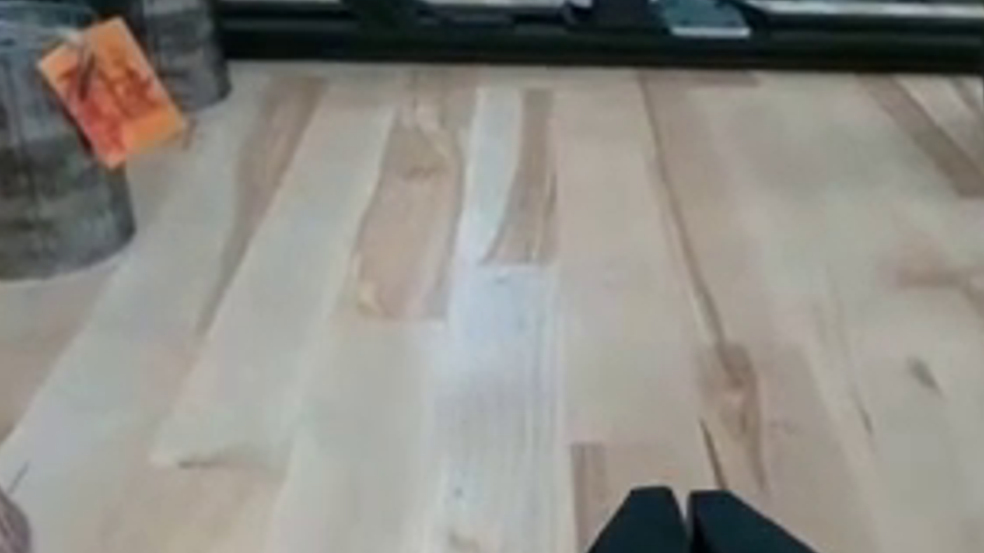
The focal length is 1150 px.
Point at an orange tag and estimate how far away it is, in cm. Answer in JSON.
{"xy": [99, 71], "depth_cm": 43.1}
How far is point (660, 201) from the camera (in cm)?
53.9
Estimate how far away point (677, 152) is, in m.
0.596
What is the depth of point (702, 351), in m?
0.418
